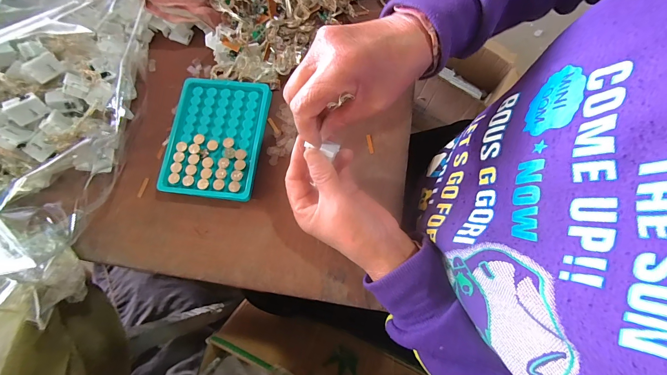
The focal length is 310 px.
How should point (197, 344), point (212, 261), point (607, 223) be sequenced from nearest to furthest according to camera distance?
point (607, 223)
point (212, 261)
point (197, 344)

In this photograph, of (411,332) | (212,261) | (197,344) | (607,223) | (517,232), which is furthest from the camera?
(197,344)

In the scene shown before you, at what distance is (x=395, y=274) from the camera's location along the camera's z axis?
9.88 inches

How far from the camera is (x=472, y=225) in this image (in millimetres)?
239

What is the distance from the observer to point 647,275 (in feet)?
0.47

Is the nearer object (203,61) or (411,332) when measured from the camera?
(411,332)

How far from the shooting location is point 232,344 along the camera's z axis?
50.5 cm

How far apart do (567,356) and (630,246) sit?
6.9 cm

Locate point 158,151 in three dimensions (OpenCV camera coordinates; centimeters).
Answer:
(-19.4, -4.0, 34.0)

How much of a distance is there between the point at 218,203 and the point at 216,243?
0.04 metres

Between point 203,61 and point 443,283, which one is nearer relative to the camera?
point 443,283

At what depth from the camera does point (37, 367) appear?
0.900 feet

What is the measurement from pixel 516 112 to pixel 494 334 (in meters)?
0.16

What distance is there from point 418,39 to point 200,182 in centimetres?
23.8

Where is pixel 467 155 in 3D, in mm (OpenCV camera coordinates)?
(121, -29, 277)

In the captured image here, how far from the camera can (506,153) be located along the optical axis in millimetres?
228

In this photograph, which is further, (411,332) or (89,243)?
(89,243)

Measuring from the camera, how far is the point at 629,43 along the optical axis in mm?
170

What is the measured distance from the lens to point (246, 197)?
0.31m

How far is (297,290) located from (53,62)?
1.059 ft

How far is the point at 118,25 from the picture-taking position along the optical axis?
1.203 feet

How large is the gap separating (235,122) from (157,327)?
39.4 centimetres

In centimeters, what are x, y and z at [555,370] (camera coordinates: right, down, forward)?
(12.7, 10.4, 17.5)
